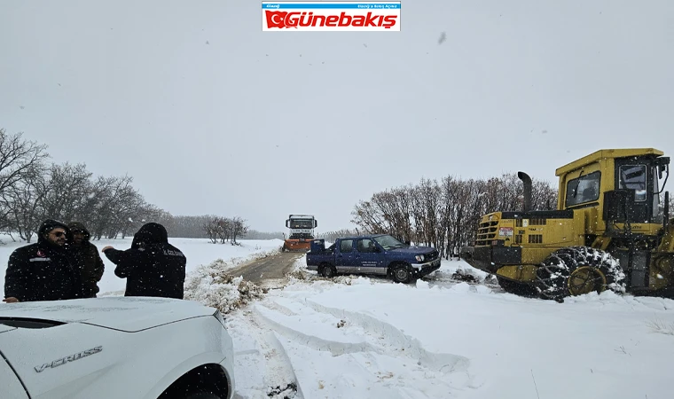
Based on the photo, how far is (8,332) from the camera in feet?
3.80

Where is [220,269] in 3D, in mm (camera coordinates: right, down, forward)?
(-5215, 3153, 13383)

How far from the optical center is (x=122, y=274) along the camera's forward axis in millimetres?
3176

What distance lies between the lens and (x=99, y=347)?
1.29m

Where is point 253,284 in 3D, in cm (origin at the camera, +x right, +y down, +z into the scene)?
(-247, 250, 883)

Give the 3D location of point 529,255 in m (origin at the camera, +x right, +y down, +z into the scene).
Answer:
(4.33, 1.27, 6.75)

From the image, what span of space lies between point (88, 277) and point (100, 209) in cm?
3222

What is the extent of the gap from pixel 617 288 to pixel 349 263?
6.97 meters

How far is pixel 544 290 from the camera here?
6.18m

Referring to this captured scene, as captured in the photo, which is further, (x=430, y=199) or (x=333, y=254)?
(x=430, y=199)

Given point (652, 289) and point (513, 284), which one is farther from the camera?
point (513, 284)

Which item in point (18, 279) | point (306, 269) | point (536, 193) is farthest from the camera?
point (536, 193)

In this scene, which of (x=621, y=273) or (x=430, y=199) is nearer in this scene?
(x=621, y=273)

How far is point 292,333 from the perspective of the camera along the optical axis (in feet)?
15.6

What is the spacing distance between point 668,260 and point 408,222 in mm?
9547

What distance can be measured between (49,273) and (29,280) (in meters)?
0.16

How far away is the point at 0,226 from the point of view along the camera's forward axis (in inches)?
896

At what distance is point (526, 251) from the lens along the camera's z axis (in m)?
6.76

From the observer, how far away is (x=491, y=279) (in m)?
9.56

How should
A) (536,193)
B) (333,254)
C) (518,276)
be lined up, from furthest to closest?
(536,193)
(333,254)
(518,276)

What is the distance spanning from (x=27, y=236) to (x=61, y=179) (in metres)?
5.71

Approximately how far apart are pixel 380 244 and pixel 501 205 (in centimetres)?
746

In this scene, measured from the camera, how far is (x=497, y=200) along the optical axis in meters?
14.2
